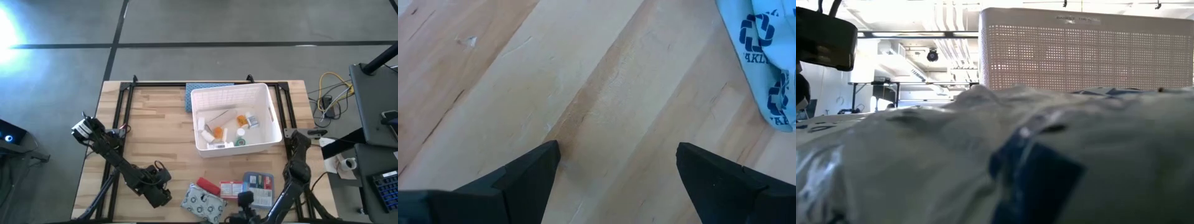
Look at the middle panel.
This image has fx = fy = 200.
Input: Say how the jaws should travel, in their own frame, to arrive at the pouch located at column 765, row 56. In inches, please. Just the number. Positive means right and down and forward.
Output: 3.7, -1.8, 1.4
